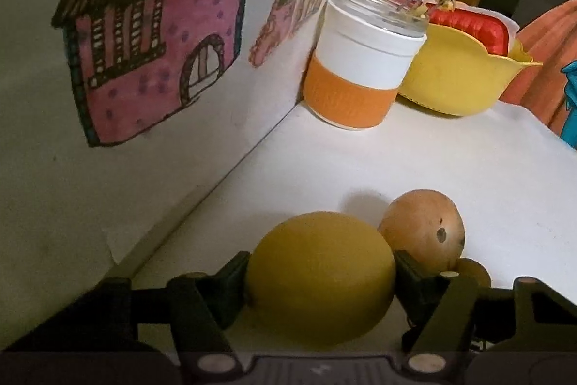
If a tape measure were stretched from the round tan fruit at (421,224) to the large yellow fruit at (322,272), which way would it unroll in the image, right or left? left
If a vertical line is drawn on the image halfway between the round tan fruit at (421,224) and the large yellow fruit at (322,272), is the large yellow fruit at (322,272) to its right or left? left
